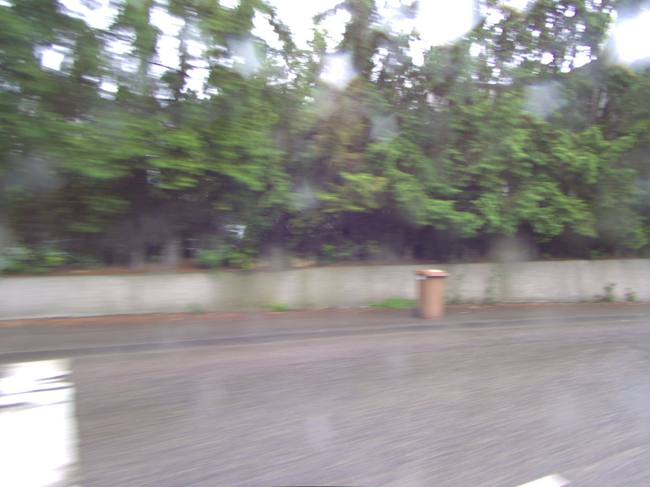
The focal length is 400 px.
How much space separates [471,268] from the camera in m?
10.5

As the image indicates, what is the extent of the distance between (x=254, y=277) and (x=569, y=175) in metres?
8.71

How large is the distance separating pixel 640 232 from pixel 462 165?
296 inches

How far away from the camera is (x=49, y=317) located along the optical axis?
640 centimetres

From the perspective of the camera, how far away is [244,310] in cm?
790

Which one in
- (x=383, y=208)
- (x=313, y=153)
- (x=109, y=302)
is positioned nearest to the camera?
(x=109, y=302)

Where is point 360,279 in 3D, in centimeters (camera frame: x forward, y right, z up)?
(911, 80, -78)

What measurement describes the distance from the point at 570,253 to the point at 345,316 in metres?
8.11

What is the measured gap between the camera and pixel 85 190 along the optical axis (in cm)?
756

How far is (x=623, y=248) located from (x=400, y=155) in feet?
29.5

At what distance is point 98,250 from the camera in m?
7.10

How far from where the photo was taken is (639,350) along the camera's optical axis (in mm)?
6256

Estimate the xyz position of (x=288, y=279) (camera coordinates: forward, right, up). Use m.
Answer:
(8.38, -0.76, -0.74)

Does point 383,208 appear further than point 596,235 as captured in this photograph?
No

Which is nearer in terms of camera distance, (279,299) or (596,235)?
(279,299)

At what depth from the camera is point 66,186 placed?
6.94m

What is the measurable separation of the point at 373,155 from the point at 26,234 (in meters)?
6.35

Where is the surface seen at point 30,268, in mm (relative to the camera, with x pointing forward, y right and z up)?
(6660, -4956, -398)

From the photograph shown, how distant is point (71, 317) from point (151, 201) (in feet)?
7.77

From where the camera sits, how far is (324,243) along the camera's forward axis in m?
9.46

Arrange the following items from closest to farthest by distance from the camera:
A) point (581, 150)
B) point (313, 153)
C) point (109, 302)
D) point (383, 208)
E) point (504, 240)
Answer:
point (109, 302), point (313, 153), point (383, 208), point (581, 150), point (504, 240)

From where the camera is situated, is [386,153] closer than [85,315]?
No

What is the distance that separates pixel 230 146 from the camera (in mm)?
7113
